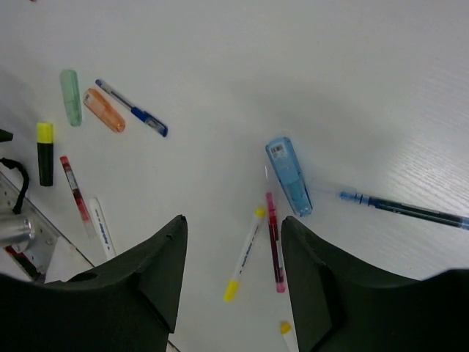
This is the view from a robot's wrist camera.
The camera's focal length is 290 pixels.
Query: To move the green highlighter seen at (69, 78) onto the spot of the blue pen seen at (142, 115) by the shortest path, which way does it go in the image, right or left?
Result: right
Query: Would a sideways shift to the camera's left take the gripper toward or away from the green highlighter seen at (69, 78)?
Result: toward
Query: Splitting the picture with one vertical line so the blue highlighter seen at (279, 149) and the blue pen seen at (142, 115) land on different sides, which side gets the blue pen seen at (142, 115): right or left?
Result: left
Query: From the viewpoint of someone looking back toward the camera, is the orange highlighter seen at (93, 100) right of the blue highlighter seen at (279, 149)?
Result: yes
